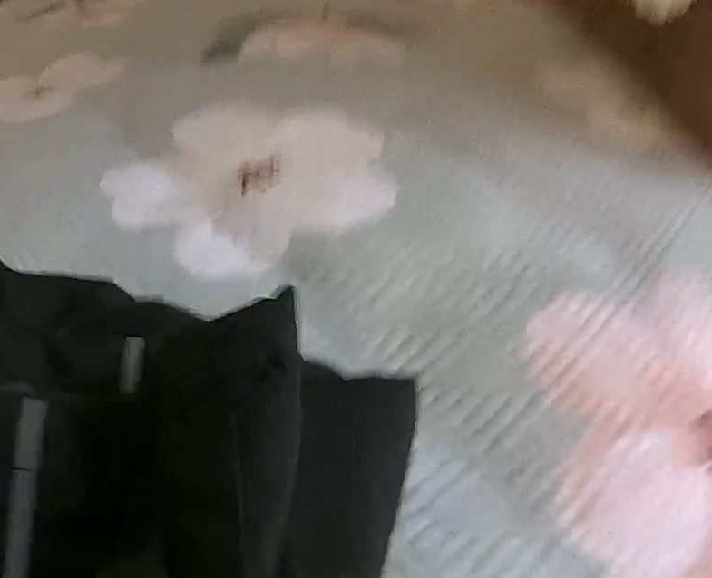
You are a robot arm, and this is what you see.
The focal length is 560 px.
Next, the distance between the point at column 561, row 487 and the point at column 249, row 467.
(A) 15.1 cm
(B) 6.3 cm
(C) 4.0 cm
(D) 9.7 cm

A

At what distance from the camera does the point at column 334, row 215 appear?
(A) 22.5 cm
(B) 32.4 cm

B

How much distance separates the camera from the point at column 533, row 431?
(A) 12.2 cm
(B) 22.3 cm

B

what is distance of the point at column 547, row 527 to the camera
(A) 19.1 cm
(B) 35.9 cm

A

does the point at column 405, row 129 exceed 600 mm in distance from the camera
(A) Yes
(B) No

B

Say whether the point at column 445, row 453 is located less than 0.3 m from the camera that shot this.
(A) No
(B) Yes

B

